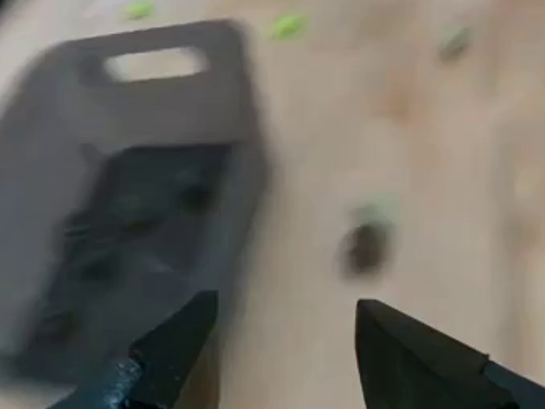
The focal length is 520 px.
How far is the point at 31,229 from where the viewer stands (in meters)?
0.291

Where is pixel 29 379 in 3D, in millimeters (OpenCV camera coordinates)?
(-128, 91, 260)

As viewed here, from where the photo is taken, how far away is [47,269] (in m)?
0.299

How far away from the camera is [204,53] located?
0.282 m

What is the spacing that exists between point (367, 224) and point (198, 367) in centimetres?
20.7

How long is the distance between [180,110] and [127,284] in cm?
11.0

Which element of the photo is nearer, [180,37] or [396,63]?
[180,37]

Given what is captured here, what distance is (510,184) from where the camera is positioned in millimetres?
268

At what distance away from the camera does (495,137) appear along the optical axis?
0.288 m

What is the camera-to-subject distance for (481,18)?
1.149 feet

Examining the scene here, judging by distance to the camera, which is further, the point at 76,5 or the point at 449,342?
the point at 76,5

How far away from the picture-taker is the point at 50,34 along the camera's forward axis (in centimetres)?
49.7

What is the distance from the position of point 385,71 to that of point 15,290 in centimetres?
25.9

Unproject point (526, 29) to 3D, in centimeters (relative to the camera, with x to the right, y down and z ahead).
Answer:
(15.4, -10.6, 33.3)

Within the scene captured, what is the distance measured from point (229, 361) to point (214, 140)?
142 mm

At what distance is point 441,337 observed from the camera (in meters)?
0.083

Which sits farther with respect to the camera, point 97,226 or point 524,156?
point 97,226

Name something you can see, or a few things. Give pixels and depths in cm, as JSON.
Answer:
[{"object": "dark trinket", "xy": [368, 240], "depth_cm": 26.6}, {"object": "dark grey tray", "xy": [89, 197], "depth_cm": 33.4}]
